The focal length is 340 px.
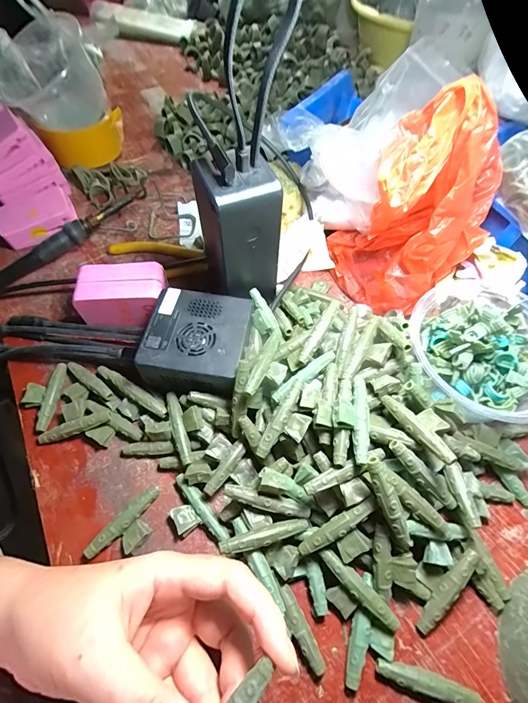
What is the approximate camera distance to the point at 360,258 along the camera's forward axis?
33.4 cm

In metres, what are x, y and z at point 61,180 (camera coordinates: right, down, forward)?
(-0.225, -0.191, 0.385)

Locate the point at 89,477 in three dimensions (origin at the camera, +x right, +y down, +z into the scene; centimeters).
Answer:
(-12.7, 9.2, 25.1)

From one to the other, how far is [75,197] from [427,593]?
1.620 ft

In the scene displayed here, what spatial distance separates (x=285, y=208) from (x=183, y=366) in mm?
213

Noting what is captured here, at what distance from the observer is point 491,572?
0.218 m

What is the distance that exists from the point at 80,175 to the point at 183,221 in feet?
0.415

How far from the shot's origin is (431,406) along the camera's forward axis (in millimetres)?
226

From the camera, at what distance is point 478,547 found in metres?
0.217

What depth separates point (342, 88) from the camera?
1.425 feet

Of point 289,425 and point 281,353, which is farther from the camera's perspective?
point 281,353

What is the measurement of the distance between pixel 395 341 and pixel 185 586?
0.193 meters

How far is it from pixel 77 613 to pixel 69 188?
16.32 inches

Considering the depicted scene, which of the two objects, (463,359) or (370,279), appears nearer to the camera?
(463,359)

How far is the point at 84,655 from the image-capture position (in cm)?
14.9

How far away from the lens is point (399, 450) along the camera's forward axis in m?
0.207

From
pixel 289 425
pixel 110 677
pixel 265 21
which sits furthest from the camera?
pixel 265 21

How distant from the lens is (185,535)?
0.228 metres

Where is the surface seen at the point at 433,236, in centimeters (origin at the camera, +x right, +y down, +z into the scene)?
(12.9, -8.8, 26.2)

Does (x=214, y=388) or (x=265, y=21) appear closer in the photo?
(x=214, y=388)

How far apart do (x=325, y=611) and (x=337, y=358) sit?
0.158 metres

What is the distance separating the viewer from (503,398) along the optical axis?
0.802 ft

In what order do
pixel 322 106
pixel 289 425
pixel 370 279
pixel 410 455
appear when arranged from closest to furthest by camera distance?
pixel 410 455, pixel 289 425, pixel 370 279, pixel 322 106
